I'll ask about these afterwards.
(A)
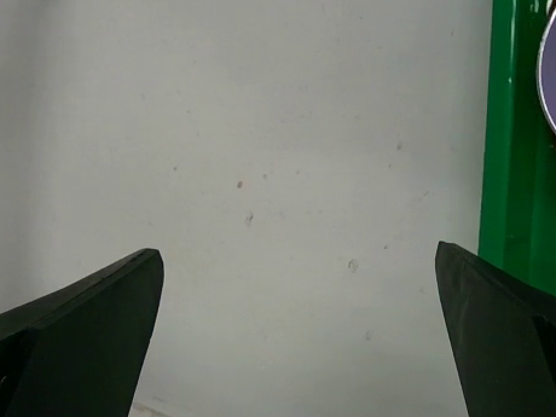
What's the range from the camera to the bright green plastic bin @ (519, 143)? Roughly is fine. Around 21 cm.
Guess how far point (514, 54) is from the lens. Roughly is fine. 19 cm from the camera.
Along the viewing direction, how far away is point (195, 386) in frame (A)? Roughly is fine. Roughly 40 cm from the viewpoint.
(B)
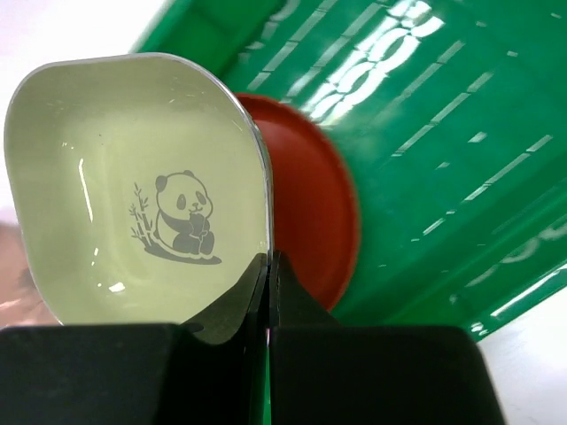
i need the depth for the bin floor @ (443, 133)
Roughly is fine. The bin floor @ (443, 133) sits about 21 cm away.
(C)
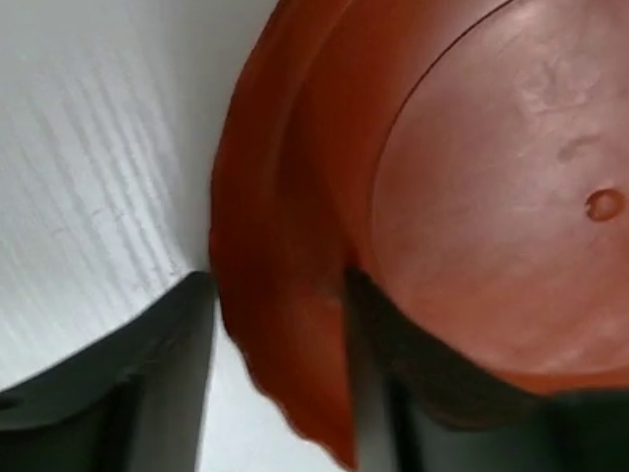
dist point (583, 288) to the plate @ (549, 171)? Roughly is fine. roughly 3 cm
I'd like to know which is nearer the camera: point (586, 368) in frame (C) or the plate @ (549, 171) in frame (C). I'd say the plate @ (549, 171) in frame (C).
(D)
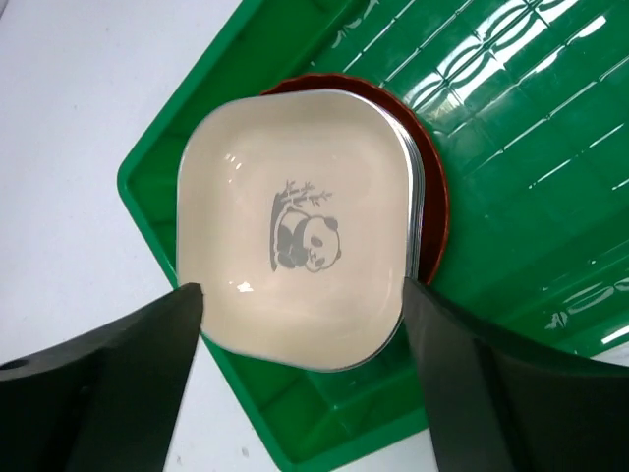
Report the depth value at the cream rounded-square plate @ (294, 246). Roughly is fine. Roughly 24 cm.
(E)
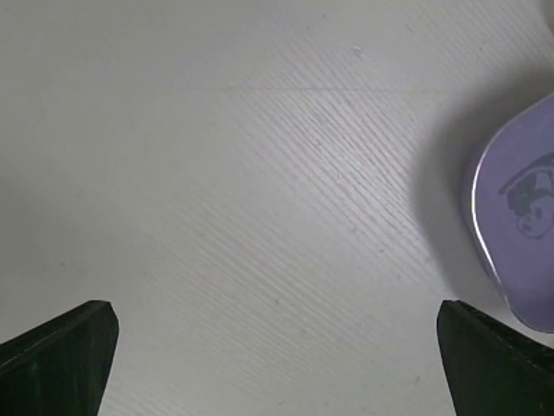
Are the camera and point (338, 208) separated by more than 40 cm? no
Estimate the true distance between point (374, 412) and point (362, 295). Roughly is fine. About 8 cm.
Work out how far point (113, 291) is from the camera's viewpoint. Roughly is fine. About 28 cm.
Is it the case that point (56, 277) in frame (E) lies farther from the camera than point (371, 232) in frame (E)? no
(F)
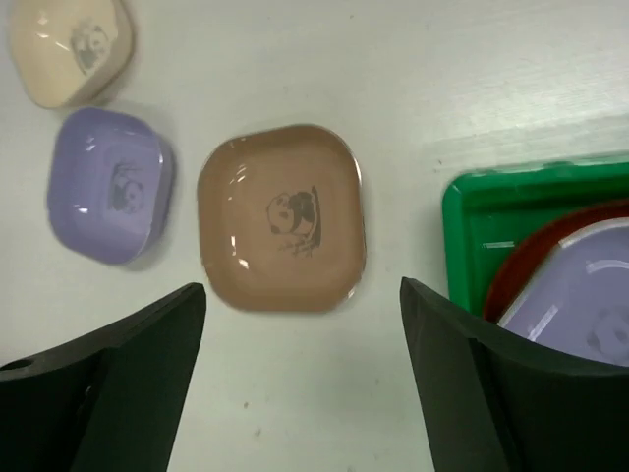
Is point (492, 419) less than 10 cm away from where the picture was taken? yes
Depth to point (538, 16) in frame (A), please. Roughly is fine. Depth: 21 cm.
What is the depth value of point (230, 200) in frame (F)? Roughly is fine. 34 cm or so.
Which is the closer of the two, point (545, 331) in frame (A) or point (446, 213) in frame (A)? Looks like point (545, 331) in frame (A).
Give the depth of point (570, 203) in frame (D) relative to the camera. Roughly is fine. Its depth is about 20 cm.
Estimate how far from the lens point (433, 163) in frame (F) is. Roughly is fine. It's roughly 29 cm from the lens.
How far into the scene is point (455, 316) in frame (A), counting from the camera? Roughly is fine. Roughly 13 cm from the viewpoint.
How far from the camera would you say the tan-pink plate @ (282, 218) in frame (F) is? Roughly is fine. It's 33 cm away.
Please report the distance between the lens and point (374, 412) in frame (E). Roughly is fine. Estimated at 34 cm.
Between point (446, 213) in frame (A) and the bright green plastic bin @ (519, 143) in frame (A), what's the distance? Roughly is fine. About 7 cm.
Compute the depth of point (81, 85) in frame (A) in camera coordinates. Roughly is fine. Around 47 cm.
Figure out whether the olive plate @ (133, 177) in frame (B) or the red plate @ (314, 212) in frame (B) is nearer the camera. I'd say the olive plate.
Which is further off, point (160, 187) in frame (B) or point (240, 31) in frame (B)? I'd go with point (240, 31) in frame (B).
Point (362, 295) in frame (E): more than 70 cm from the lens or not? no
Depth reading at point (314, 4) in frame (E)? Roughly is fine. Close to 30 cm.
